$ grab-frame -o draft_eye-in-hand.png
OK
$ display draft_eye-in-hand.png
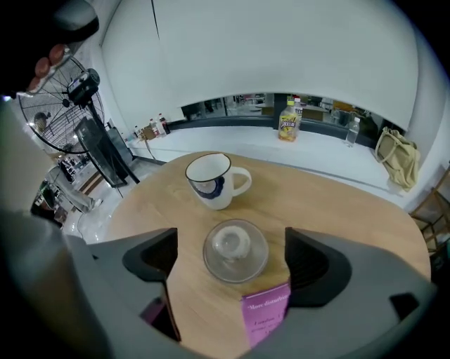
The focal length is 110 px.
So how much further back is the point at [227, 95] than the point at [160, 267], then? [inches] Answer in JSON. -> {"result_in": 20.0}
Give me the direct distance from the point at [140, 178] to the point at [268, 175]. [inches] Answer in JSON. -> {"result_in": 66.0}
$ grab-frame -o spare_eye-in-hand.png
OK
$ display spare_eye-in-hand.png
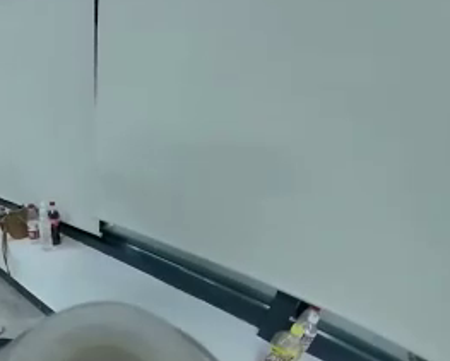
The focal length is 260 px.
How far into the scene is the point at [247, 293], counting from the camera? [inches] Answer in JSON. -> {"result_in": 41.6}
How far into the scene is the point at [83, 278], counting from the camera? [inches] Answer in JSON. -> {"result_in": 37.1}
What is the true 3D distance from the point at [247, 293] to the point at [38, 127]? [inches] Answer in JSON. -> {"result_in": 49.0}
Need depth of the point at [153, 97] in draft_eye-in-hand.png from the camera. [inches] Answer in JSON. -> {"result_in": 32.3}
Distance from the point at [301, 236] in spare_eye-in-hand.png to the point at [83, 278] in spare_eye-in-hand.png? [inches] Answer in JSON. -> {"result_in": 34.0}
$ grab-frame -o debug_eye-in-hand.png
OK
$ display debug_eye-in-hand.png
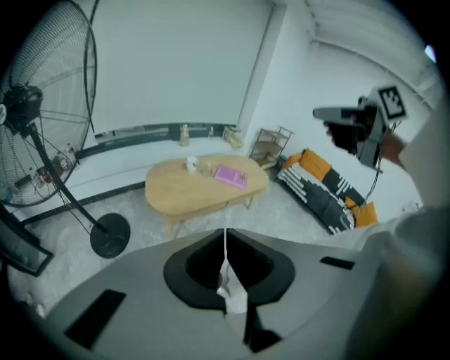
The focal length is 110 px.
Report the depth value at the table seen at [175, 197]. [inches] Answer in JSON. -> {"result_in": 22.0}
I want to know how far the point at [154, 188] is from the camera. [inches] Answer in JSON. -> {"result_in": 21.8}
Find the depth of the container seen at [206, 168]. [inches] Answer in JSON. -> {"result_in": 30.0}
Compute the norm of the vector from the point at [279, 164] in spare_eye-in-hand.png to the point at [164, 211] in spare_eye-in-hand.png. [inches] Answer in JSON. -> {"result_in": 15.7}
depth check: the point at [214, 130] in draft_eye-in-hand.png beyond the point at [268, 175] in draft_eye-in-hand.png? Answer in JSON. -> {"result": true}
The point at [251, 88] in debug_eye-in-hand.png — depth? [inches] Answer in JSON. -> {"result_in": 45.7}
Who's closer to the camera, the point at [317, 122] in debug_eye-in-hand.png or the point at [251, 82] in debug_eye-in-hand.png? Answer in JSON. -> {"result": "point at [251, 82] in debug_eye-in-hand.png"}
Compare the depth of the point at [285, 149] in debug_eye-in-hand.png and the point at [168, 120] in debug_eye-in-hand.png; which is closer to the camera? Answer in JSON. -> {"result": "point at [168, 120] in debug_eye-in-hand.png"}
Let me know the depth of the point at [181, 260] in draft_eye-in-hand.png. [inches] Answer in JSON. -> {"result_in": 5.8}
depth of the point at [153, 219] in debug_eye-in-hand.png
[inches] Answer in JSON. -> {"result_in": 32.3}
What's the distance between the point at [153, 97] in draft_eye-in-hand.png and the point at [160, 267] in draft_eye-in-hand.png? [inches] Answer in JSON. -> {"result_in": 55.0}
